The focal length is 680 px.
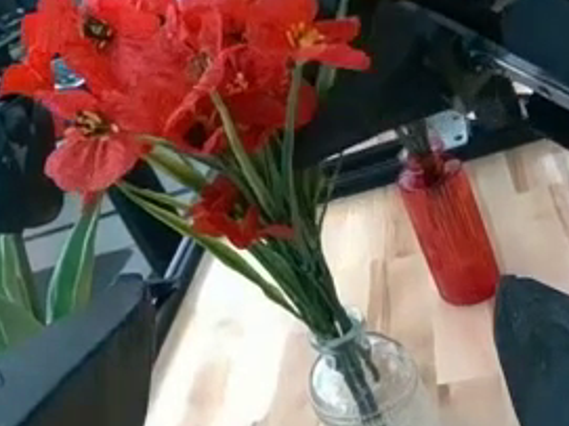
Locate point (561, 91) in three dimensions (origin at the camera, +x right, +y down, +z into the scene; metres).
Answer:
(0.091, -0.040, 0.225)

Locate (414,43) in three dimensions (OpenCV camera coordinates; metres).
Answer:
(0.048, -0.063, 0.248)

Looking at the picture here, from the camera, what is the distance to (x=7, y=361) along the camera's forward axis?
7.6 cm

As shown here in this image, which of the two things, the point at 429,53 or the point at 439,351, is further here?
the point at 439,351

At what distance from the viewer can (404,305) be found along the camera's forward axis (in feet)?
1.900

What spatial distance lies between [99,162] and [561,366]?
0.543ft

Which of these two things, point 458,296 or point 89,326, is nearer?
point 89,326

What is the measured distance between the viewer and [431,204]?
0.479 metres

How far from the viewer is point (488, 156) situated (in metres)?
0.735

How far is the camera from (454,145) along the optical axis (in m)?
0.752

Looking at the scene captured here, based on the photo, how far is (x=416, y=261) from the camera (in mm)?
624

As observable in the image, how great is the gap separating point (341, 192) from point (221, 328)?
22.7 cm

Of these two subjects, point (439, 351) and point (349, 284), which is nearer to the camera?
point (439, 351)

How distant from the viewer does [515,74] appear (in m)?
0.243

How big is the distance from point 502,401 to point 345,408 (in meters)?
0.149

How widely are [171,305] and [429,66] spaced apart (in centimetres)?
52.0

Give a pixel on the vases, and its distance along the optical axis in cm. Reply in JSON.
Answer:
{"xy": [376, 418], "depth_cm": 35.7}

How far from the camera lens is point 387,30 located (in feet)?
0.819
